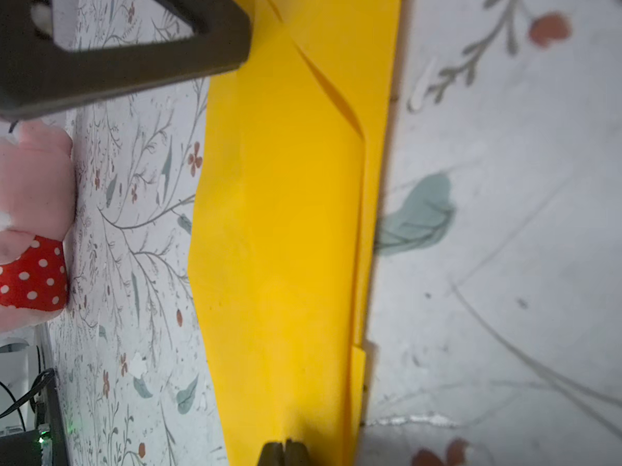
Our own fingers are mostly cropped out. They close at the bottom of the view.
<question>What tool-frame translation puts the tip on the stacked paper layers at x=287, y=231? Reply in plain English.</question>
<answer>0.1 inches to the right, 2.0 inches up and 1.3 inches forward, gripper frame.</answer>
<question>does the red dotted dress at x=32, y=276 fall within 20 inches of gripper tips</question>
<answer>yes</answer>
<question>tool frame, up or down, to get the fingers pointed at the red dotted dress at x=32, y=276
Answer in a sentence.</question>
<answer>In the gripper's frame, the vertical direction toward the red dotted dress at x=32, y=276 is down.</answer>
